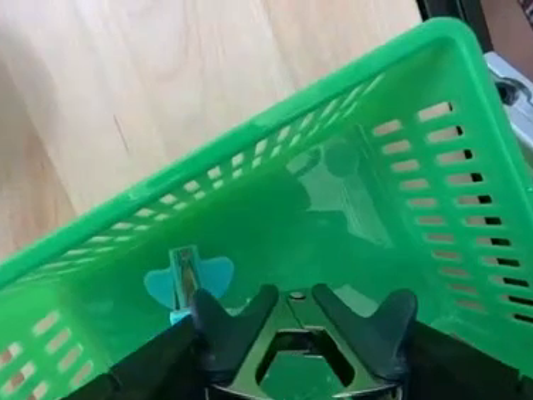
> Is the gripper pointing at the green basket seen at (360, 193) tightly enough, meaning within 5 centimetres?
Yes.
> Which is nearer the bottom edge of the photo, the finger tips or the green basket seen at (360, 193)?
The finger tips.
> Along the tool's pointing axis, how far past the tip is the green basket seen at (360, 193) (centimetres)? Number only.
7
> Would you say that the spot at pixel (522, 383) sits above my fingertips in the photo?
No.
